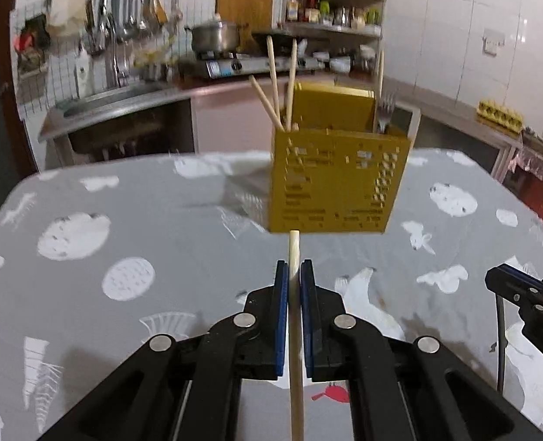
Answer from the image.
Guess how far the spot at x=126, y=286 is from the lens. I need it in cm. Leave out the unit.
24.6
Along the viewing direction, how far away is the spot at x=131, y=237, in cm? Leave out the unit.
30.1
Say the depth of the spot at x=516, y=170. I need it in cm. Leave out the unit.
110.2
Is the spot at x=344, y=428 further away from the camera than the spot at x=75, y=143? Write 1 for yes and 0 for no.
0
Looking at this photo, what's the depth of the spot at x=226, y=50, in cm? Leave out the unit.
107.5
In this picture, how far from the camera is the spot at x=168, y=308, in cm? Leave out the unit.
23.3
